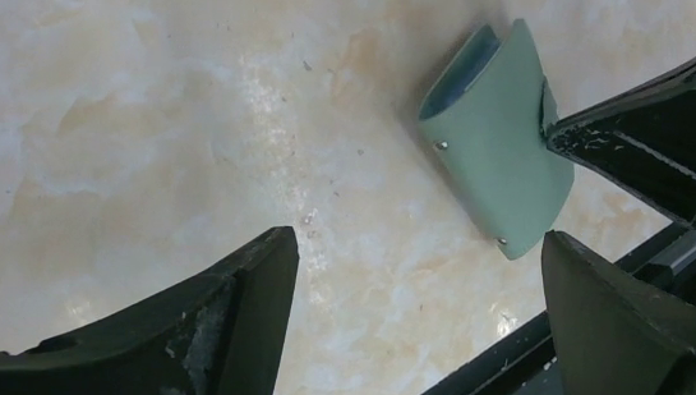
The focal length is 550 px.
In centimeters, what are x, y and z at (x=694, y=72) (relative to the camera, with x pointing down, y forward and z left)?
(-4.9, 20.1, -13.7)

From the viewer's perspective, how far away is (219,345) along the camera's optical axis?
0.097 meters

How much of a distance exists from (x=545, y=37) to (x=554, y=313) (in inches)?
8.97

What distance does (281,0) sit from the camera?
0.759 ft

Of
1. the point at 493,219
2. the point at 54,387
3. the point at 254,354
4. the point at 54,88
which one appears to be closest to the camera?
the point at 54,387

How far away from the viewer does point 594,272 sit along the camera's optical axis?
0.105 metres

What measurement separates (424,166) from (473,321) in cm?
9.5

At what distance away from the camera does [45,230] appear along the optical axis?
20.1 centimetres

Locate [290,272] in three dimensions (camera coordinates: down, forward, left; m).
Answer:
(0.019, 0.146, 0.014)

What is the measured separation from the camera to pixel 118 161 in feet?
0.688

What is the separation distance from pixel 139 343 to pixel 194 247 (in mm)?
153

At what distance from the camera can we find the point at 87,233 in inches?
8.18

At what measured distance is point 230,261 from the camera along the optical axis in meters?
0.119

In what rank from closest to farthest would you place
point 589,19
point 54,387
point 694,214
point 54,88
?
point 54,387 → point 54,88 → point 694,214 → point 589,19

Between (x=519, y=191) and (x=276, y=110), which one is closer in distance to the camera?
(x=276, y=110)

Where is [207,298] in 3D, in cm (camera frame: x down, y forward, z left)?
(1.7, 9.7, 2.3)

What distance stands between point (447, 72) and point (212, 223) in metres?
0.132

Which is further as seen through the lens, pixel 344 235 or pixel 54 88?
pixel 344 235

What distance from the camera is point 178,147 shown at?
21.9cm

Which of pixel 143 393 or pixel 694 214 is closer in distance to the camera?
pixel 143 393

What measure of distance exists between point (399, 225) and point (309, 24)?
10.4cm

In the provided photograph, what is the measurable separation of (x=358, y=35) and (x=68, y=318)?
161 millimetres

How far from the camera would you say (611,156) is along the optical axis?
0.244 m
